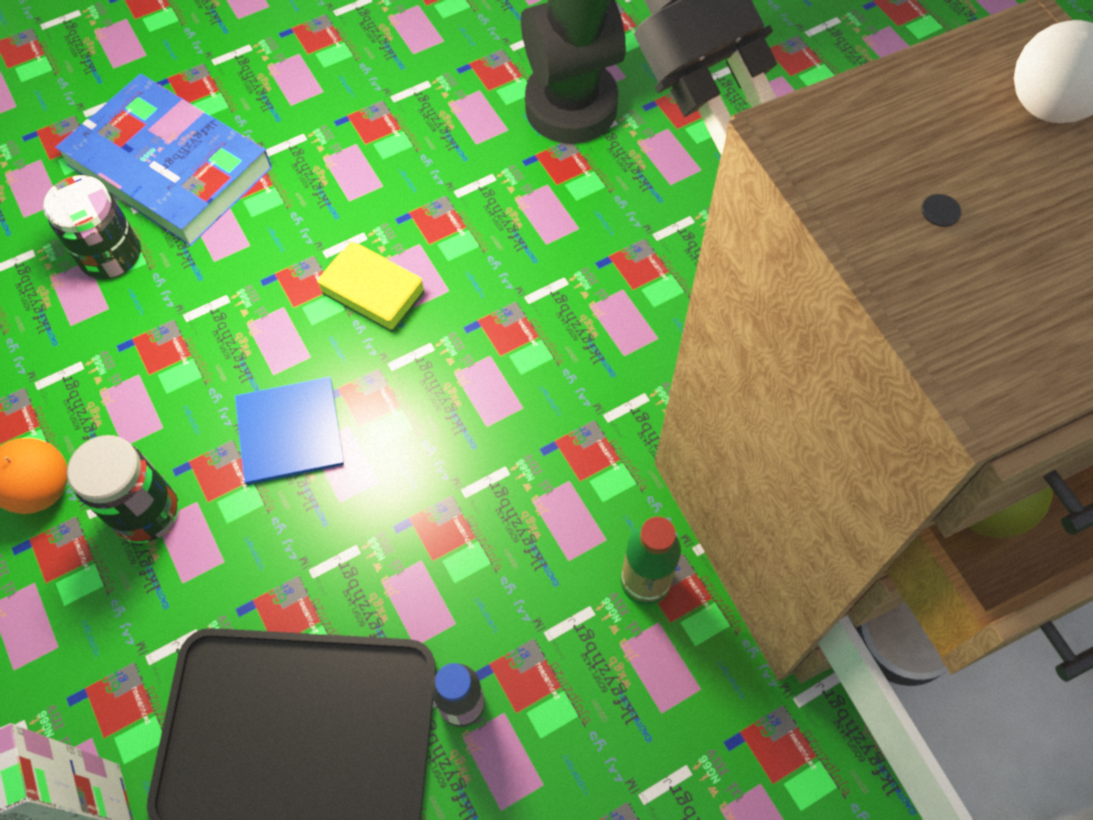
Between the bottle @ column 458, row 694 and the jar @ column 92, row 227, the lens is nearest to the bottle.
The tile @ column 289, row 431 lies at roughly 110.9 cm from the camera.
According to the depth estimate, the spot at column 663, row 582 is 97.2 cm from the camera.
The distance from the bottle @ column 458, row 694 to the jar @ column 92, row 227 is 64.4 cm.
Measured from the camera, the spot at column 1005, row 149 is 62.3 cm away.
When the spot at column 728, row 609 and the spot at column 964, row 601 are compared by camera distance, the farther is the spot at column 728, row 609.
